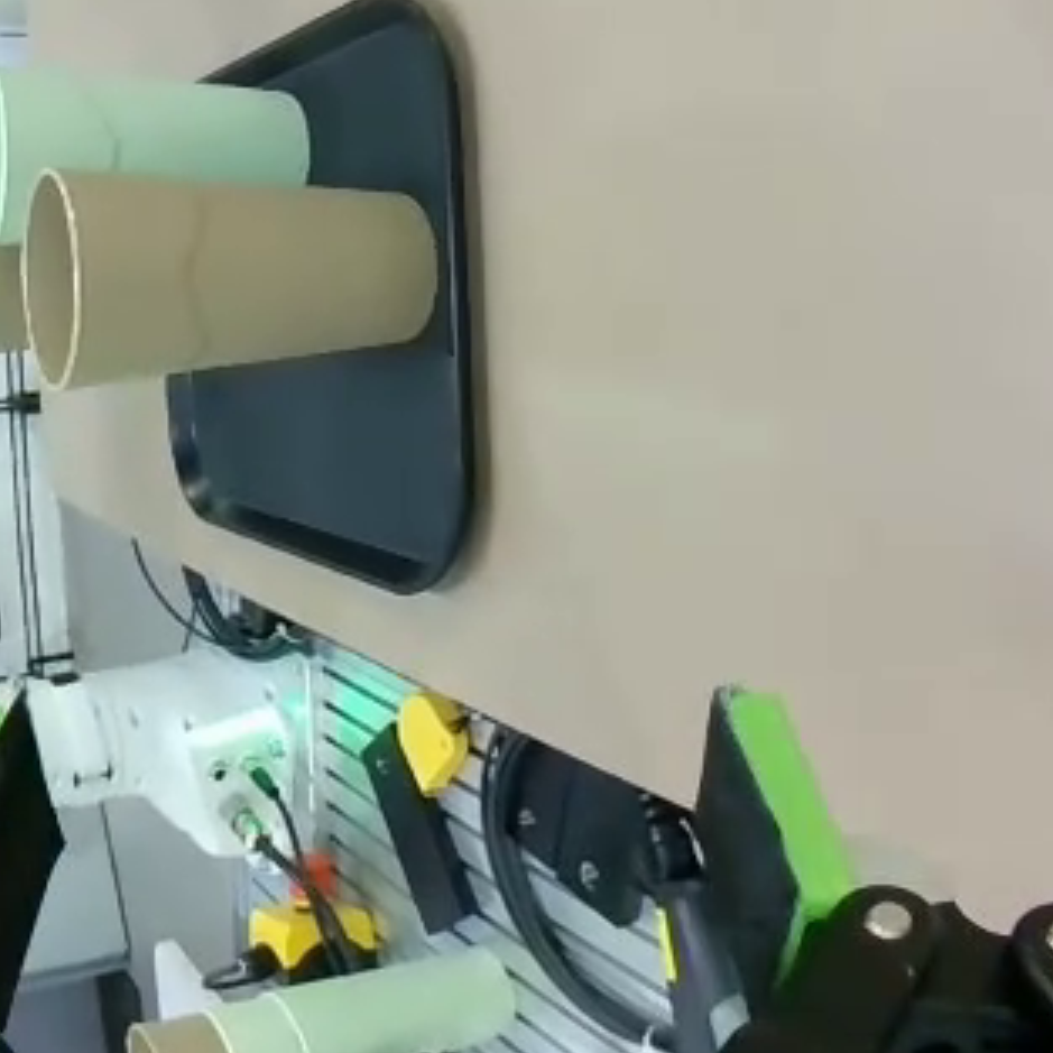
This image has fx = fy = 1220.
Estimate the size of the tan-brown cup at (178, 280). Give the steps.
Actual size ≈ 17.1 cm
Opposite edges: (25, 280), (435, 280)
Size in pixels = 435 - 25 = 410 px
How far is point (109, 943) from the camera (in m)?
4.381
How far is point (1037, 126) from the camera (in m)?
0.264
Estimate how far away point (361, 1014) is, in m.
0.695
